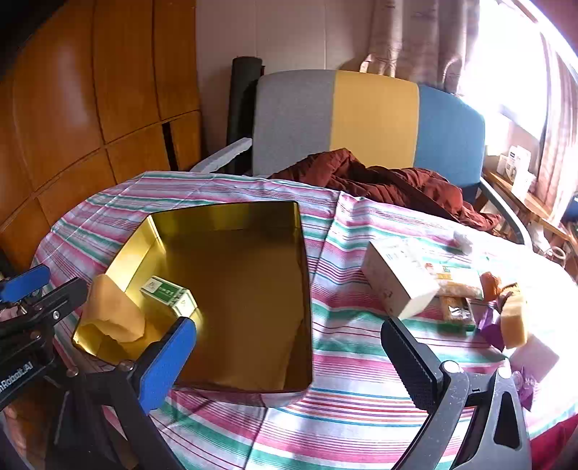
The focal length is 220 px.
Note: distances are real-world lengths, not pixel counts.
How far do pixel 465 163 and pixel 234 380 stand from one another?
1.101m

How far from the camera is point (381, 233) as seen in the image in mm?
358

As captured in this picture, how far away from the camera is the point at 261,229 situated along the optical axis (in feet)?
1.194

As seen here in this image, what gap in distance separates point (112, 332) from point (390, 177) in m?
0.649

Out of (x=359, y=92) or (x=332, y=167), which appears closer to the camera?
(x=332, y=167)

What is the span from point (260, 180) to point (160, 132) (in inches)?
33.29

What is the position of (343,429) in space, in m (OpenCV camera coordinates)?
(0.049, 0.157, 0.147)

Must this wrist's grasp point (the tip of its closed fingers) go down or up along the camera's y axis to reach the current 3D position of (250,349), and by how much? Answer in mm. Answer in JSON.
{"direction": "down", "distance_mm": 64}

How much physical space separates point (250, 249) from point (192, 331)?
0.231m

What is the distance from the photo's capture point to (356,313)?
241 millimetres

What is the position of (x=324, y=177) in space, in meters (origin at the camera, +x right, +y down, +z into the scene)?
(0.098, -0.200, 0.563)

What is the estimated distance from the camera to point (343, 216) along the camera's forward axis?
1.333 ft

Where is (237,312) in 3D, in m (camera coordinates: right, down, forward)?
(-0.059, 0.069, 0.249)

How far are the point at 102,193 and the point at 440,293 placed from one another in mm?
989

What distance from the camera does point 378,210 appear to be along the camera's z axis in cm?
41.7

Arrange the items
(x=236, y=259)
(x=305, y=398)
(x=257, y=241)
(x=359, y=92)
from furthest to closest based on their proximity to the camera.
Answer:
1. (x=359, y=92)
2. (x=257, y=241)
3. (x=236, y=259)
4. (x=305, y=398)

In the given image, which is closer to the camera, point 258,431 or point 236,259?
point 258,431

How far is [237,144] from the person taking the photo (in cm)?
87.9

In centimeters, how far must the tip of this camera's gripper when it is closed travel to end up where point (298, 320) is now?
11.8

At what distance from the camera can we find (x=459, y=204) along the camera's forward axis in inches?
18.80

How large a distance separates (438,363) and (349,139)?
3.088 ft

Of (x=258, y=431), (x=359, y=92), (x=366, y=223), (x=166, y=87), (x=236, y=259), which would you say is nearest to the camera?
(x=258, y=431)

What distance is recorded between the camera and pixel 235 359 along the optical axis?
20.6 cm

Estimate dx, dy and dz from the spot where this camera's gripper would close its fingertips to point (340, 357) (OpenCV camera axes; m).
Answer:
(0.052, 0.070, 0.076)

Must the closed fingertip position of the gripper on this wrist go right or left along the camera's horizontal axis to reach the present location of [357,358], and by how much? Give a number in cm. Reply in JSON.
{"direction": "right", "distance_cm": 7.0}

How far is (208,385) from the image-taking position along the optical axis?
182 millimetres

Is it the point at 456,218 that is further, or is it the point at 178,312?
the point at 456,218
